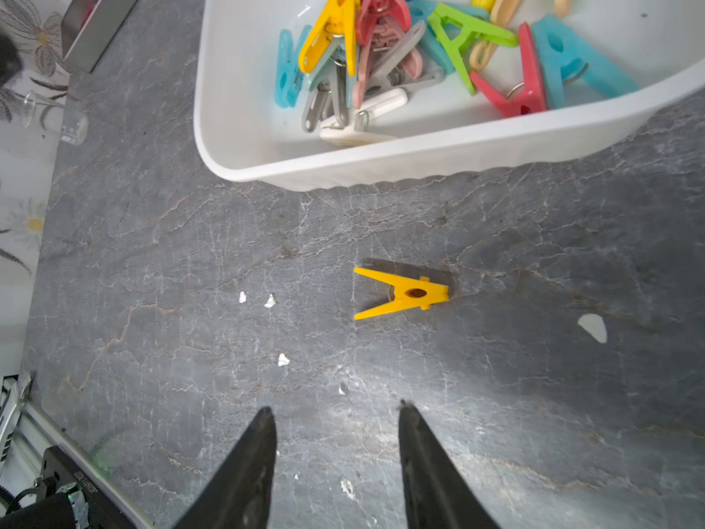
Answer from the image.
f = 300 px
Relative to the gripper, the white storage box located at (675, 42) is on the right.
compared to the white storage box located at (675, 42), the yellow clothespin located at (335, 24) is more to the left in this shot.
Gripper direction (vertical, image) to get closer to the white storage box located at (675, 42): up.
